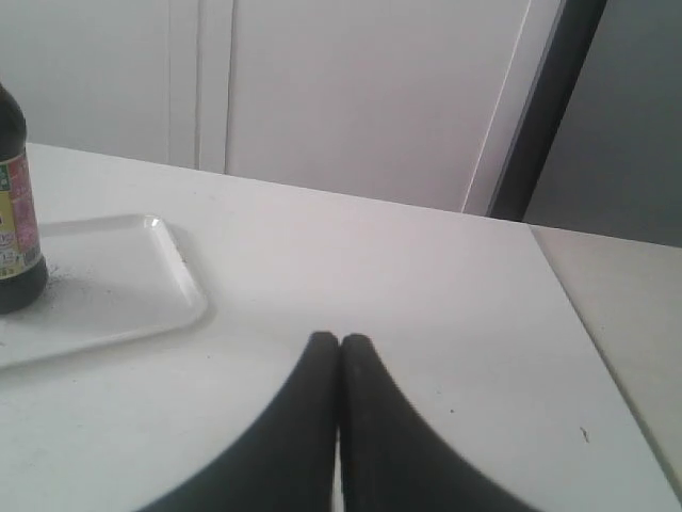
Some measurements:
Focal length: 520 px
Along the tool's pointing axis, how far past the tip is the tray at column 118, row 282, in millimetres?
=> 344
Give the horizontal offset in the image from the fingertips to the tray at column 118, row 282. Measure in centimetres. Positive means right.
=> -20.0
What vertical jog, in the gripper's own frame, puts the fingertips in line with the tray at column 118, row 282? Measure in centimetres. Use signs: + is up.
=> -14.1
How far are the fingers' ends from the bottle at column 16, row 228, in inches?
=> 14.9
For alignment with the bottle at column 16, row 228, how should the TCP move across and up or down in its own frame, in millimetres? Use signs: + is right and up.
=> [-242, -66]
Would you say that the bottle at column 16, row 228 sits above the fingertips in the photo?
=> yes
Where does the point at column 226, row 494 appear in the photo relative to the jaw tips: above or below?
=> below
